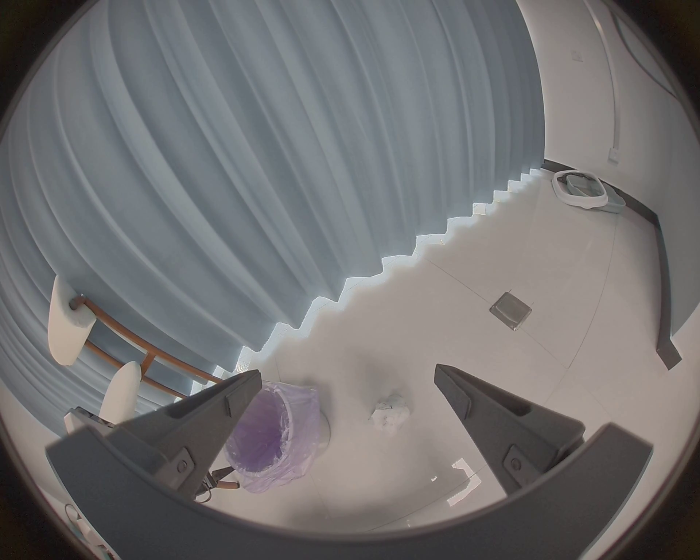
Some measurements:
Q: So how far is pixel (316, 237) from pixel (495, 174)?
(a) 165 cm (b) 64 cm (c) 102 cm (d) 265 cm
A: c
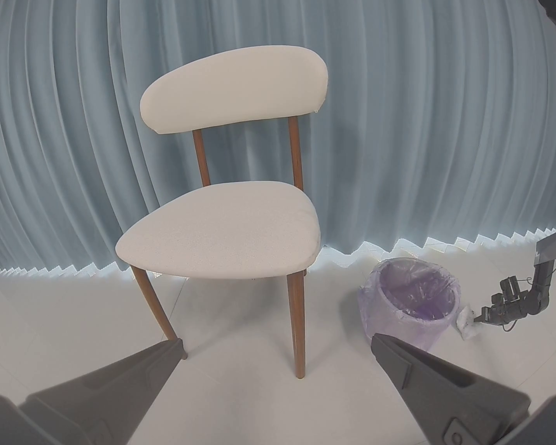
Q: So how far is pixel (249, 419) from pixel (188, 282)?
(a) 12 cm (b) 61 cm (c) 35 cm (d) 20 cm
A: b
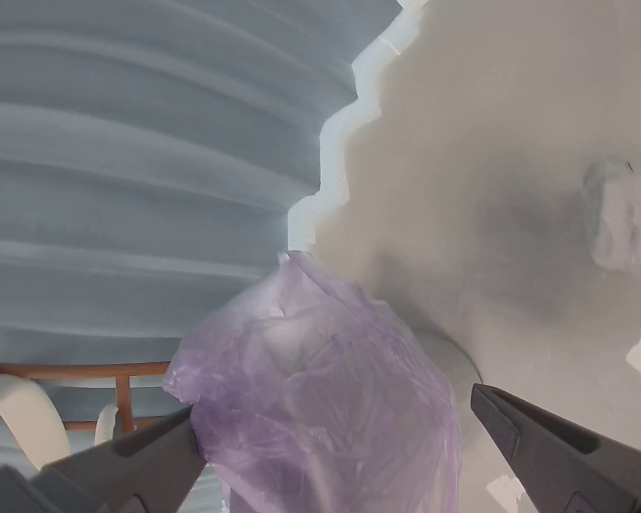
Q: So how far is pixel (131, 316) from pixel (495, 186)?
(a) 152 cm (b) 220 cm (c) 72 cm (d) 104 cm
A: c
